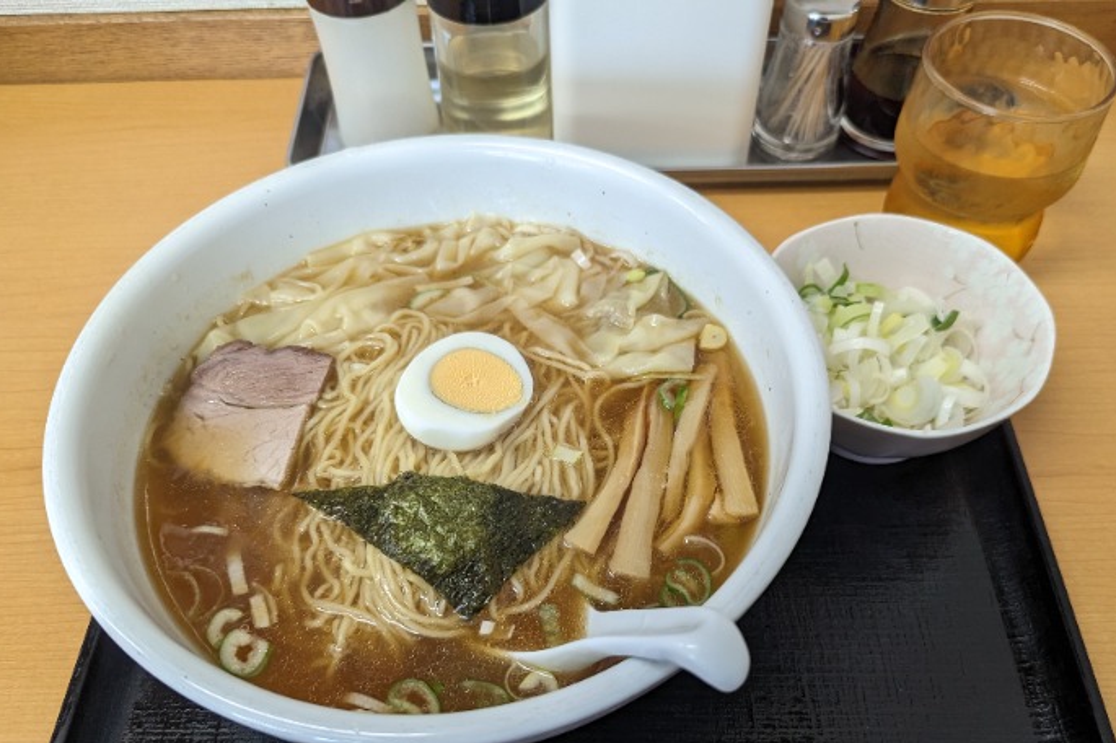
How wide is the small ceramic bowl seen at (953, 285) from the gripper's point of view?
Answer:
9.8 cm
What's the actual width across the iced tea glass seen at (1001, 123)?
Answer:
7.7 cm
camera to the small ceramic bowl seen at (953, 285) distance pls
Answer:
39.8 cm
